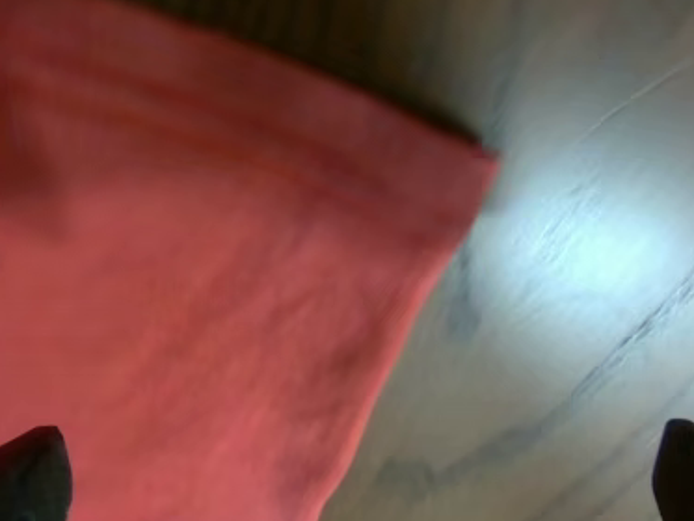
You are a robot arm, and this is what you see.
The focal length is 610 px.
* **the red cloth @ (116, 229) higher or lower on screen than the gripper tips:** Higher
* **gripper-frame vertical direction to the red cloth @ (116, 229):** Up
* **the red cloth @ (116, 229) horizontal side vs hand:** Left
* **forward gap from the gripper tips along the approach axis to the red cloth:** 1.6 in
